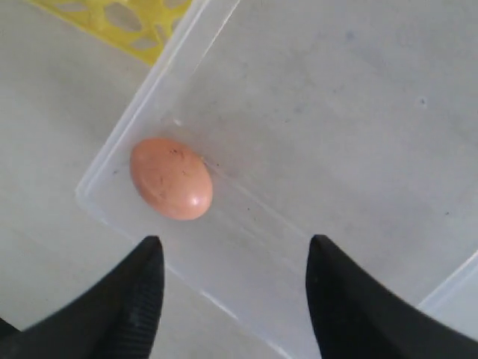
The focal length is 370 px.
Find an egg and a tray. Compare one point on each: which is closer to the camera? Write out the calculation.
Egg: at (170, 178), depth ≈ 20.8 cm
Tray: at (141, 19), depth ≈ 23.8 cm
Compare the depths: 20.8 < 23.8
Closer: egg
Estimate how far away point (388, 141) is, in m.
0.240
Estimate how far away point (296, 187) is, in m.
0.257
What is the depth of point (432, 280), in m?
0.262
